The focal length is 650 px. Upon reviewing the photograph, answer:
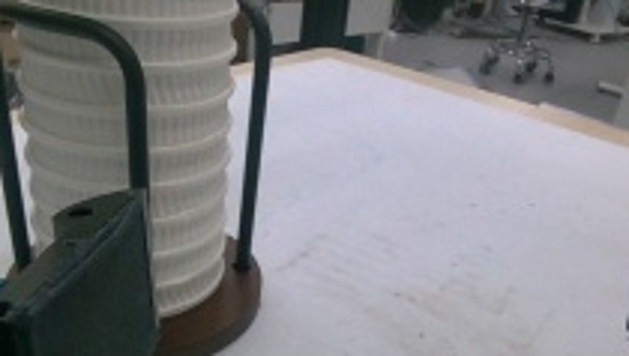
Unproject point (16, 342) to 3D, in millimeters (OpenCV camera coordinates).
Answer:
(-30, 16, 65)

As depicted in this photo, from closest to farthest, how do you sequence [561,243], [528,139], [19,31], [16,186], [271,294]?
[19,31] → [16,186] → [271,294] → [561,243] → [528,139]

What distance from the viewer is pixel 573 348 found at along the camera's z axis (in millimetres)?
287

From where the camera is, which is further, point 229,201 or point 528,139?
point 528,139

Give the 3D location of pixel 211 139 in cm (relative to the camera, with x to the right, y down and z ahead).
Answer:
(-3.8, -1.4, 24.3)

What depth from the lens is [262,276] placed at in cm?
29.8

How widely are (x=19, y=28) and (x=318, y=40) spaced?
4.472ft

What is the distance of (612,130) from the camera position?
0.606m

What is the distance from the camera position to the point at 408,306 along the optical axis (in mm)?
305

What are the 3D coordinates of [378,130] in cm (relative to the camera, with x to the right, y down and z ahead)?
(5.2, -3.8, 52.7)

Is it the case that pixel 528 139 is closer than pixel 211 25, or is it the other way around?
pixel 211 25

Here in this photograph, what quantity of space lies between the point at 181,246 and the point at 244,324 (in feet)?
0.151

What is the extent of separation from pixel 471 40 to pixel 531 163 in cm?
364.8

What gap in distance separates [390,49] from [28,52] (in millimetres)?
3405

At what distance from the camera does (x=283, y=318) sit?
0.287m

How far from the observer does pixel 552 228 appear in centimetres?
39.8

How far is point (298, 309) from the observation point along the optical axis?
0.294 metres

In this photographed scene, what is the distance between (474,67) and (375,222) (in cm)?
317.2

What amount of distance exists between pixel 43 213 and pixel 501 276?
224mm

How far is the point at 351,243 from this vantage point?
0.353 metres

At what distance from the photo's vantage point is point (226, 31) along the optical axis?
23.5 centimetres

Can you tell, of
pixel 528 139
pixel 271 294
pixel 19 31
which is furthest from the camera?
pixel 528 139

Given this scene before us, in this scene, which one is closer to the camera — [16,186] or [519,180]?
[16,186]
